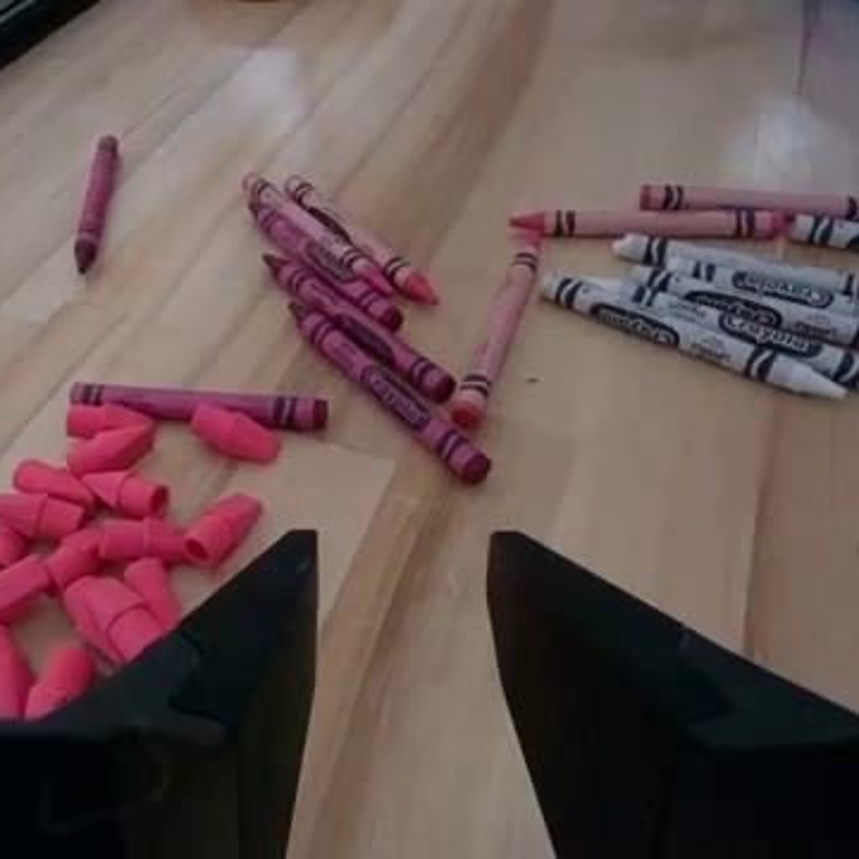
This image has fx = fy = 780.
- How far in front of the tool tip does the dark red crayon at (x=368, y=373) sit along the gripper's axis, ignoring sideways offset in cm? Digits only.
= 12.9
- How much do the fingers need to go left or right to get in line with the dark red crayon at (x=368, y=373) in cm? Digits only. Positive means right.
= -0.2
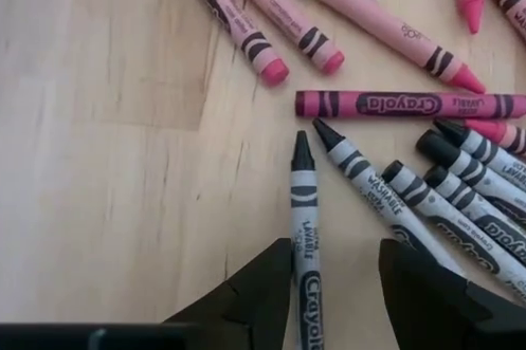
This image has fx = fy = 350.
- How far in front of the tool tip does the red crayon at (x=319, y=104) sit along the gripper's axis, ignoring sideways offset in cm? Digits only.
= 1.7
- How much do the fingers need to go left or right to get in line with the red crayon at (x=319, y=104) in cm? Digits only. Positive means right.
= -0.7
